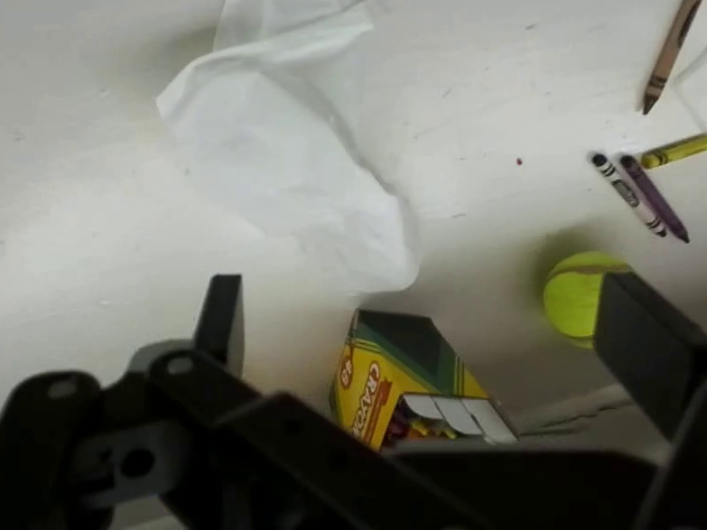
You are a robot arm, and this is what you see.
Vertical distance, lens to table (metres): 0.357
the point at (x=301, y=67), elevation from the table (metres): 0.025
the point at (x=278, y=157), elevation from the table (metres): 0.040
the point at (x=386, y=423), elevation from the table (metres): 0.085
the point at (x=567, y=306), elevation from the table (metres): 0.042
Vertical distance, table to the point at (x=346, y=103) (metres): 0.035
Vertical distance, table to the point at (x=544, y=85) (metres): 0.000
